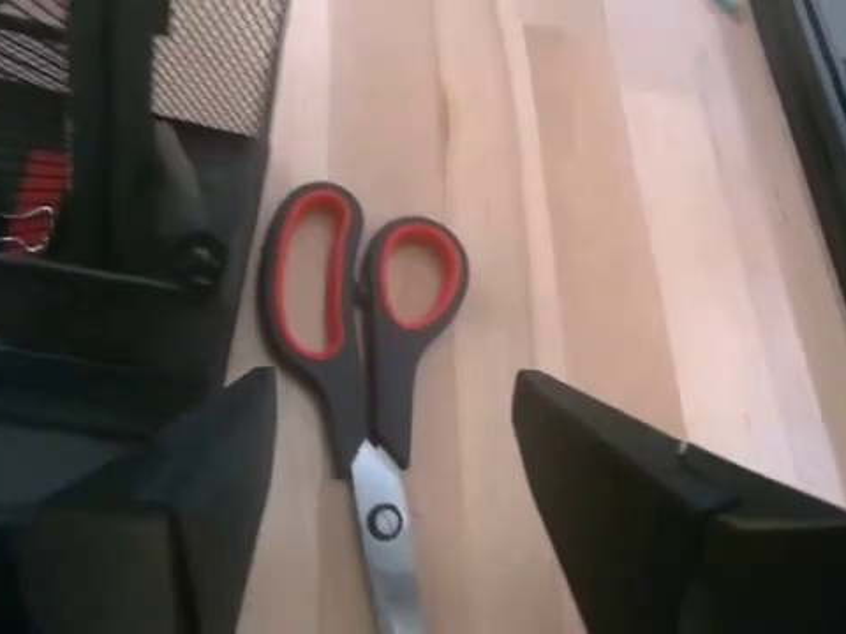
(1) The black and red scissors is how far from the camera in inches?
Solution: 7 in
